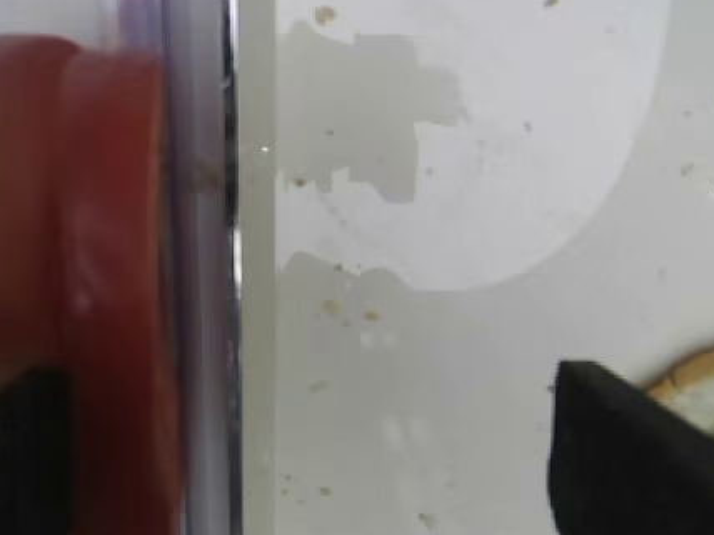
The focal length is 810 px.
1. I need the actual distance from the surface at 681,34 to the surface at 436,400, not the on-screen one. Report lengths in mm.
About 95 mm
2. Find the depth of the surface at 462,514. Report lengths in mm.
About 211 mm
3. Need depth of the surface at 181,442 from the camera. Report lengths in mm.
About 191 mm
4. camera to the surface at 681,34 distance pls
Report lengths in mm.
About 168 mm
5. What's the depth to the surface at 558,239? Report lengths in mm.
About 183 mm
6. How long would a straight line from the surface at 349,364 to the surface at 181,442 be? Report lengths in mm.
About 44 mm
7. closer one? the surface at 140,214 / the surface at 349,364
The surface at 140,214
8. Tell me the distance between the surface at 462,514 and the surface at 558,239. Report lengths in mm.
About 76 mm
